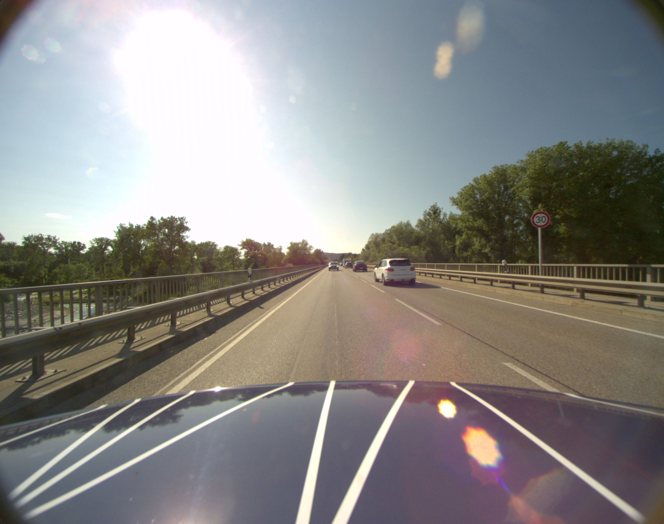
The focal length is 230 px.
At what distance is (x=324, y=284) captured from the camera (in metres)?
17.3

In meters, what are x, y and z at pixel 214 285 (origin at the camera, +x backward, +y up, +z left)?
(-9.50, -0.84, 4.84)

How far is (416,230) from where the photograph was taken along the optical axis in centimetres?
7747

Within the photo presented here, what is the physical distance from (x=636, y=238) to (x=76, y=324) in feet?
261

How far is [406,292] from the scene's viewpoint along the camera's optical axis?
1209 centimetres

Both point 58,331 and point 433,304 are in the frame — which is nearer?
point 58,331

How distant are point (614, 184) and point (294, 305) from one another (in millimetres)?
76524

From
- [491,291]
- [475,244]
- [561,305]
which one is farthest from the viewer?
[475,244]

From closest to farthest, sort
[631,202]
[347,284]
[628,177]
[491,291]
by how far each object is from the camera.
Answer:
1. [491,291]
2. [347,284]
3. [631,202]
4. [628,177]

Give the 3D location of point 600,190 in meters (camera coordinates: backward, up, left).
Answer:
(-53.99, 17.05, -61.84)

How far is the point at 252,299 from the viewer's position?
10041 millimetres

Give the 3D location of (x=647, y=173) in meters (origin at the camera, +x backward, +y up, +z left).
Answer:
(-43.28, 16.84, -58.40)

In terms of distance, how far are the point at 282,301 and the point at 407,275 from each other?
6997 mm

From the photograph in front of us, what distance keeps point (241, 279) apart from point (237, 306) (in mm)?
4048

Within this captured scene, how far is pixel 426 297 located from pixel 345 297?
361 cm

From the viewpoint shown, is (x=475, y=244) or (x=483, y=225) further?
(x=475, y=244)

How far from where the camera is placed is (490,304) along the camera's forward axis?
8311mm

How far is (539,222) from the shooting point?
839 centimetres

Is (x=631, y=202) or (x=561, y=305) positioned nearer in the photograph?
(x=561, y=305)

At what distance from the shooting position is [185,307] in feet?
17.4

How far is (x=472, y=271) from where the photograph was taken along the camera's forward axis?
1436cm

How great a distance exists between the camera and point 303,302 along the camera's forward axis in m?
9.98

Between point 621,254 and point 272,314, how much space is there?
73442 mm
